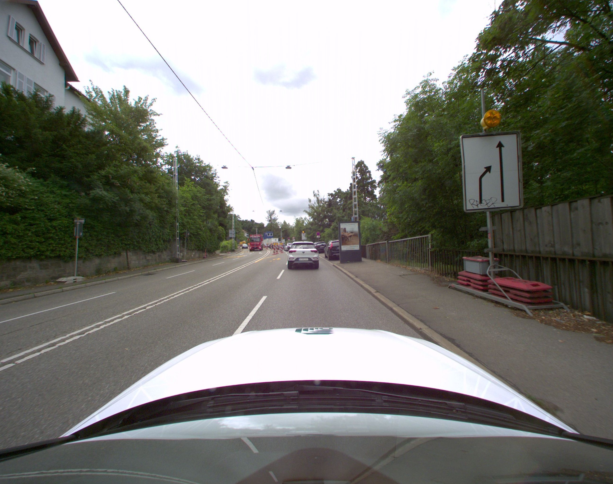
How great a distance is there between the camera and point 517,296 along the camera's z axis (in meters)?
4.14

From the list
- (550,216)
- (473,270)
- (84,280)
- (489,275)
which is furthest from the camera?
(84,280)

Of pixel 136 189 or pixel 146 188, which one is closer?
pixel 136 189

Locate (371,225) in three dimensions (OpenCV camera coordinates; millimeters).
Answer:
(6131, -1555, 21613)

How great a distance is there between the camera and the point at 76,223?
1121cm

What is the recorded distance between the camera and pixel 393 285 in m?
6.81

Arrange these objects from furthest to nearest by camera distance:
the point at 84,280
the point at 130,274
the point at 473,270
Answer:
the point at 130,274 > the point at 84,280 > the point at 473,270

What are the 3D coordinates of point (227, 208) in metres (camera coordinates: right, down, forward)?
(-22.10, -9.24, 64.97)

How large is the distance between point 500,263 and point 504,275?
0.92 feet

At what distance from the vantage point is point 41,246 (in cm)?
1004

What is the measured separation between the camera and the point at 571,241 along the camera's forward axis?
390 cm

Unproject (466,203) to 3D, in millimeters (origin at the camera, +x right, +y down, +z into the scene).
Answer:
(3441, -818, 4860)

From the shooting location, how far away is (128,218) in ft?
46.3

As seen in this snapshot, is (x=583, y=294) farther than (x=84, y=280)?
No

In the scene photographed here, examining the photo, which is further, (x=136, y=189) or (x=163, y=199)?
(x=163, y=199)

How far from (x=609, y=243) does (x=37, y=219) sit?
674 inches

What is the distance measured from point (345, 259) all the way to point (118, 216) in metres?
13.7

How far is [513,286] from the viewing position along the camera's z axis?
4.18 metres

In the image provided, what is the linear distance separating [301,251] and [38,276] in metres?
11.4

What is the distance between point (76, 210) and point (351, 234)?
14.5m

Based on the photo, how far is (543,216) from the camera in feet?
14.2

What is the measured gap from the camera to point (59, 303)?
7.19 metres

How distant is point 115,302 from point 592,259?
10538 mm
